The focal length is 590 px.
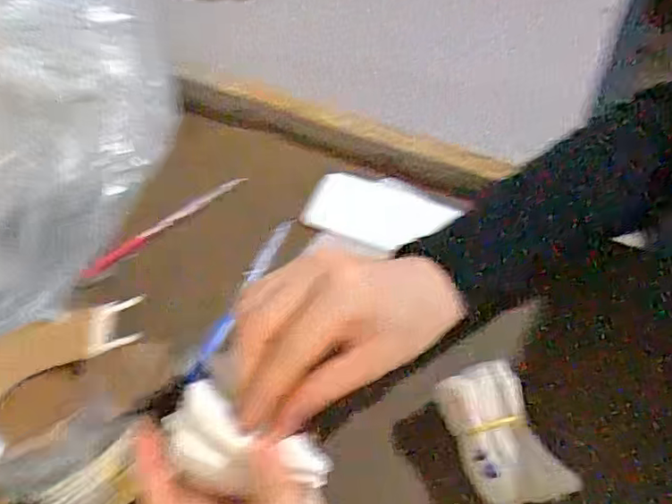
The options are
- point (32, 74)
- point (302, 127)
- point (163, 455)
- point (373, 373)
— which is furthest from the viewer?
point (302, 127)

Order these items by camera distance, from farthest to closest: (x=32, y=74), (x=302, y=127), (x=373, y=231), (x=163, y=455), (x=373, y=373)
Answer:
(x=302, y=127)
(x=373, y=231)
(x=32, y=74)
(x=373, y=373)
(x=163, y=455)

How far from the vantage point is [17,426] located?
288mm

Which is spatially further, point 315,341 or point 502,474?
point 502,474

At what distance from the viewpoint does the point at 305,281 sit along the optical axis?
0.927 ft

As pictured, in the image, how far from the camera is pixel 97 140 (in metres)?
0.361

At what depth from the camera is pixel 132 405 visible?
33.8 centimetres

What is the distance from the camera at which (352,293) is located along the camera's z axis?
282 mm

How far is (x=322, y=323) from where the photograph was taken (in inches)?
10.98

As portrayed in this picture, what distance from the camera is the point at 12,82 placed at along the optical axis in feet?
1.046

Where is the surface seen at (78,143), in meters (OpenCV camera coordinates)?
(-0.155, -0.065, 0.352)

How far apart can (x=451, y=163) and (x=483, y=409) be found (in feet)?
0.659

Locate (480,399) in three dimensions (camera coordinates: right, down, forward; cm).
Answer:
(7.9, 8.1, 32.4)

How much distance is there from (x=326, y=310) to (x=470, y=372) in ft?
0.355

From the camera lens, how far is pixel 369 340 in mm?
286

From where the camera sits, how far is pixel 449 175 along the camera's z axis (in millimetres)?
448

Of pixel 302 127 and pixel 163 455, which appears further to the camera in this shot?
pixel 302 127

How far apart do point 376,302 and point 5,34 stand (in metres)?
0.252

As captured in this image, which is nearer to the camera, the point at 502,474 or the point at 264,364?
the point at 264,364

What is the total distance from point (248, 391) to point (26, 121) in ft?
0.670

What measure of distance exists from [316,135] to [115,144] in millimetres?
162

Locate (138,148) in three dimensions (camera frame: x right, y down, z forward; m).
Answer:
(-0.126, -0.065, 0.375)

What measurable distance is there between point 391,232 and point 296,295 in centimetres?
16.3
